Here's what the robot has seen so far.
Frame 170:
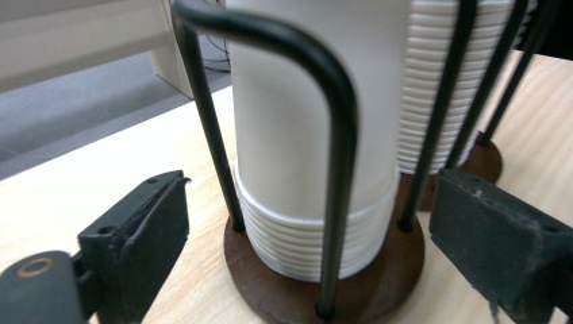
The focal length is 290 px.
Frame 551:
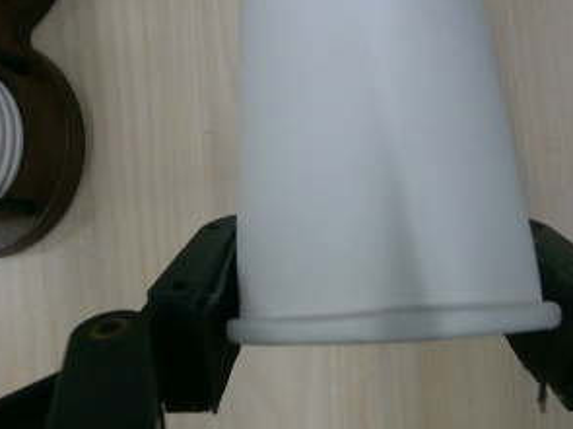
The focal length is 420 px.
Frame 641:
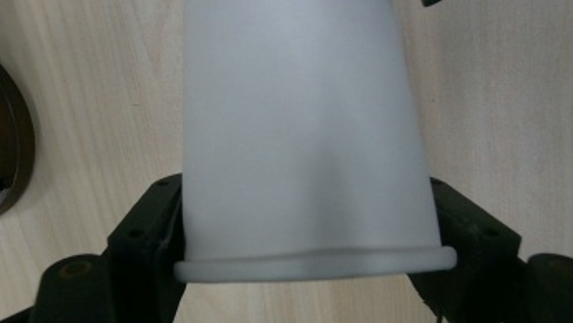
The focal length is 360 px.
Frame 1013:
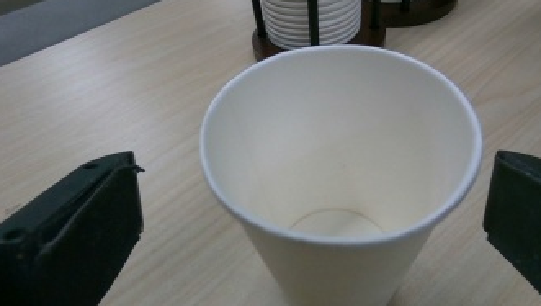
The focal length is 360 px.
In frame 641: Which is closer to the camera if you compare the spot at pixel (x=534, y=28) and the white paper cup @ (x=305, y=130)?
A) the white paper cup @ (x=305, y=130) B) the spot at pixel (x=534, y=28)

A

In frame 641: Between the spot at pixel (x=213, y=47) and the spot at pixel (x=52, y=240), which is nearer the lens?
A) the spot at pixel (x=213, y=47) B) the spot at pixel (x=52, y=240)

A

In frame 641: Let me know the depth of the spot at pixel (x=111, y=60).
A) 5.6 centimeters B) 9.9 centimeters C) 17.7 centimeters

C

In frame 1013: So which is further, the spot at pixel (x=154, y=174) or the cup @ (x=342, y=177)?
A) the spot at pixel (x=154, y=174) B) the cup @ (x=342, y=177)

A

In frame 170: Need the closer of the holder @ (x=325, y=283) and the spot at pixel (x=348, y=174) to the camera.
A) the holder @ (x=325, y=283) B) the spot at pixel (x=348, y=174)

B

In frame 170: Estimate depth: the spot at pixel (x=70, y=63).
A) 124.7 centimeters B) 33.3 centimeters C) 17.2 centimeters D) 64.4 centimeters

A

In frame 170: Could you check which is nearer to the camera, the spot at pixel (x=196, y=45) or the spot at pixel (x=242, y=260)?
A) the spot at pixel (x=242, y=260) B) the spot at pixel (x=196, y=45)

B

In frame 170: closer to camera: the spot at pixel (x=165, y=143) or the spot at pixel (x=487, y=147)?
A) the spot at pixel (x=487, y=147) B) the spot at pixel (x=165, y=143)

A

